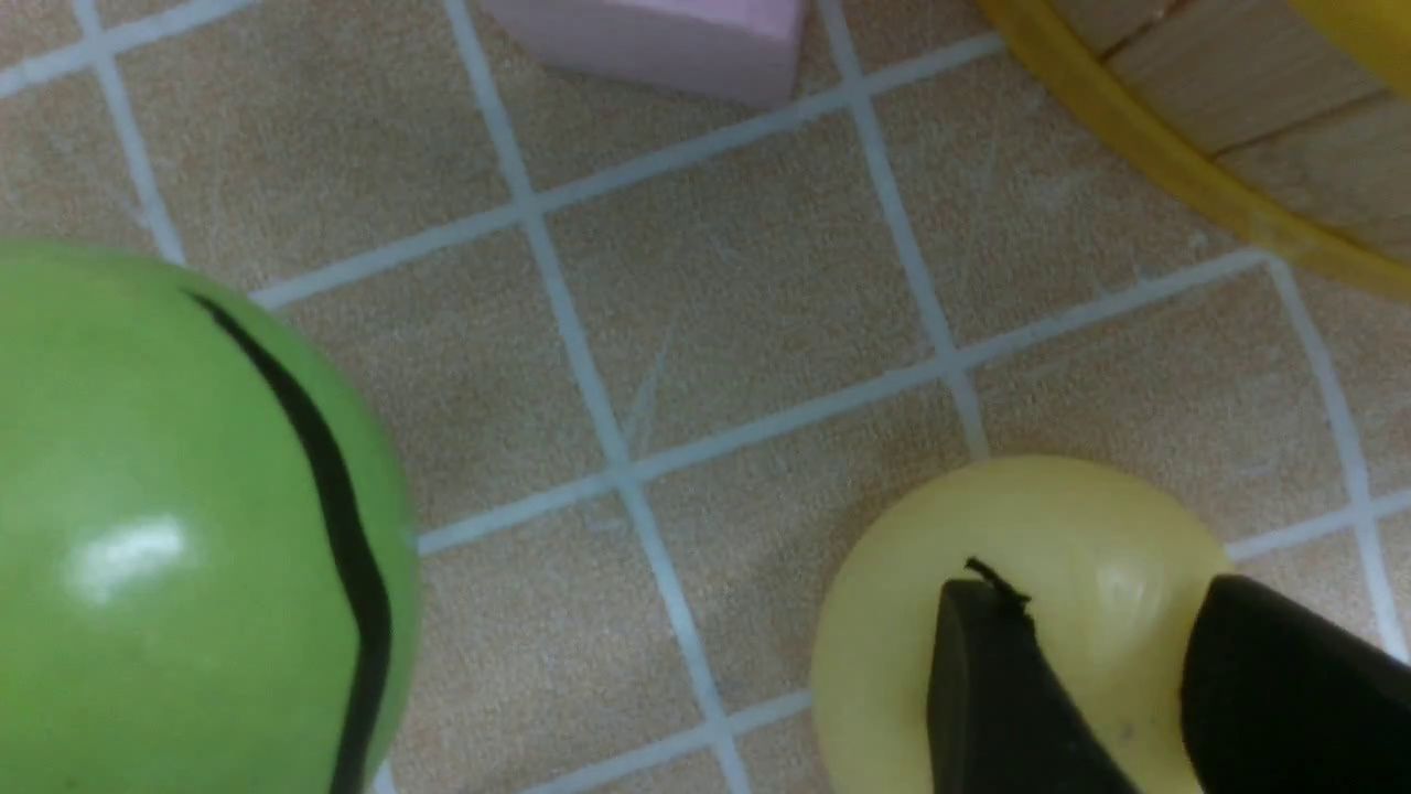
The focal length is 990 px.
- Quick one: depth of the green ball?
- Around 8.2cm.
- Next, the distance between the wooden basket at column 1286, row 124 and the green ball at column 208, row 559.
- Around 11.7cm.
